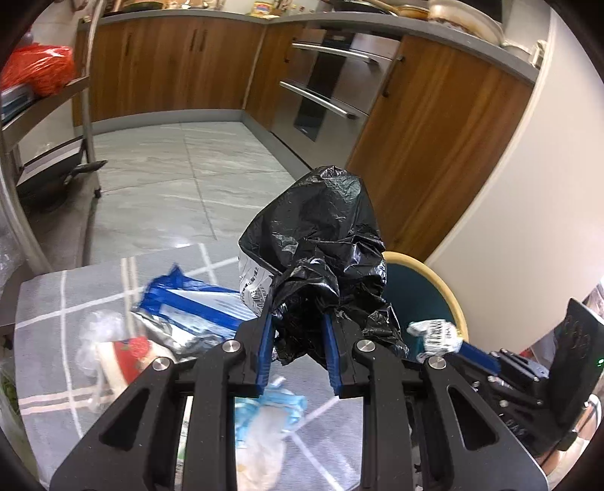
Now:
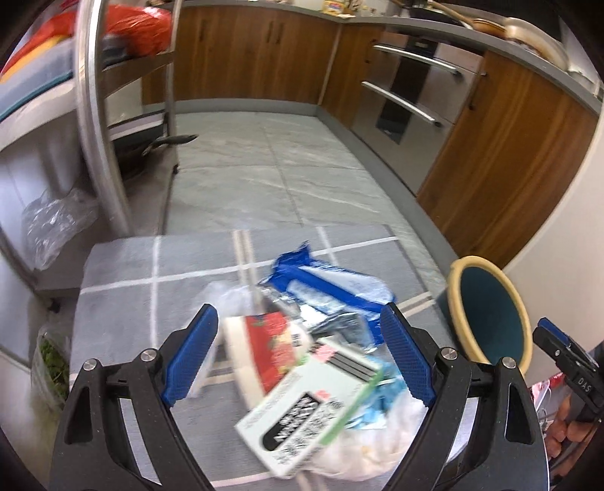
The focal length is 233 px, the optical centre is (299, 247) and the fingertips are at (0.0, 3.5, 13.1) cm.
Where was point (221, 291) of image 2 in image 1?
[99, 319]
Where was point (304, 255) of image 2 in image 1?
[175, 277]
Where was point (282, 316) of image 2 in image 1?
[145, 340]
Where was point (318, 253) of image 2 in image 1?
[198, 271]
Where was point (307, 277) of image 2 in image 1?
[176, 299]
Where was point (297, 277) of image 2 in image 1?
[167, 299]
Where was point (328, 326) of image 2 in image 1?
[195, 346]
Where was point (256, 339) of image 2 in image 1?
[124, 362]
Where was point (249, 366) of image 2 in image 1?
[119, 387]
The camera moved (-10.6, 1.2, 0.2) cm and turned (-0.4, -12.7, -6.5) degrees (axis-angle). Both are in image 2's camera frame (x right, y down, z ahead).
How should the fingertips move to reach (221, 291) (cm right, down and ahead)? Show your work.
Match in image 1: (99, 319)
Lens distortion: too large to triangulate
Depth ≈ 21.2 cm
Right of the camera ≈ -7.4 cm
Down from the camera ≈ 4.2 cm
From the fingertips = (right, down, depth) - fingertips = (-7.4, 4.2, 21.2) - (0.0, 3.5, 13.1) = (-7.4, 0.7, 8.1) cm
Would closing now pinch that exact spot? no
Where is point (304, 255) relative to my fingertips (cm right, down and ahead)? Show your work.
Match in image 1: (175, 277)
Lens distortion: too large to triangulate
Depth ≈ 28.6 cm
Right of the camera = (x - centre x) * depth / focal length = (304 - 299) * 28.6 / 233 = 0.6 cm
Down from the camera = (y - centre y) * depth / focal length = (255 - 247) * 28.6 / 233 = 1.0 cm
From the fingertips = (right, down, depth) - fingertips = (0.6, 1.0, 28.6) - (0.0, 3.5, 13.1) = (0.6, -2.5, 15.5) cm
Would closing now pinch that exact spot? no
